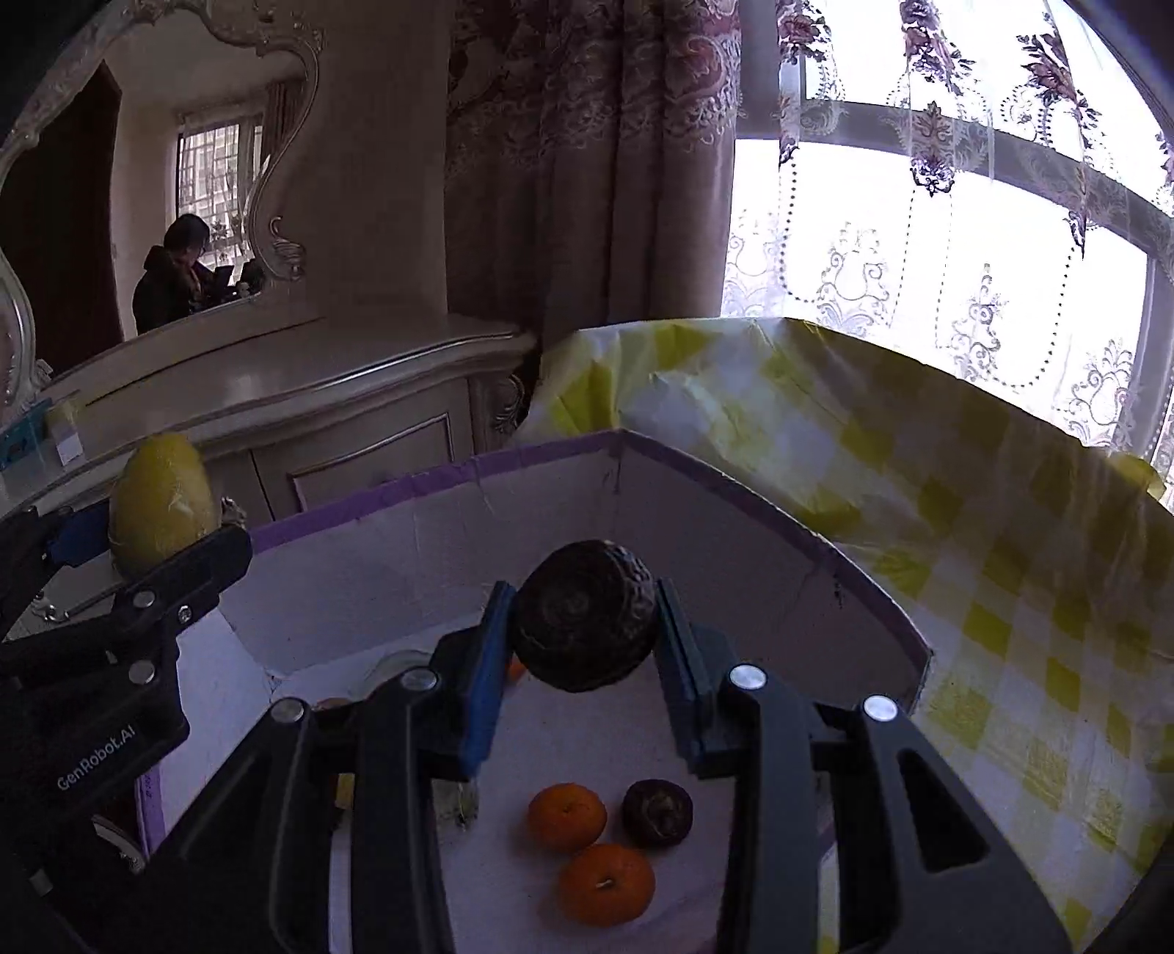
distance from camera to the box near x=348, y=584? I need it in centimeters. 25.4 cm
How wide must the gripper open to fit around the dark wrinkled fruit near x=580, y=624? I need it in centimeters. 3.5 cm
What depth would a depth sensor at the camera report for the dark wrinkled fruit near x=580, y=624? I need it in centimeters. 10.3 cm
